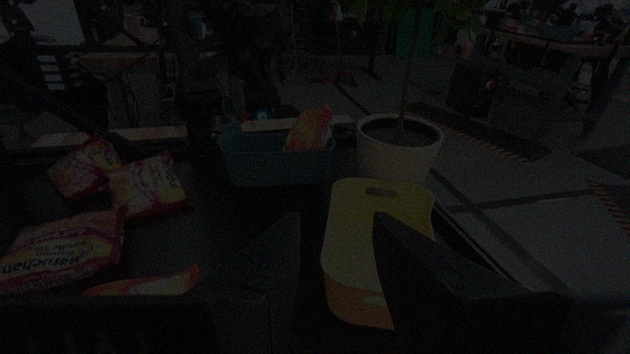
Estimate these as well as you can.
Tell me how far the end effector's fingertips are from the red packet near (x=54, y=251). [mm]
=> 446
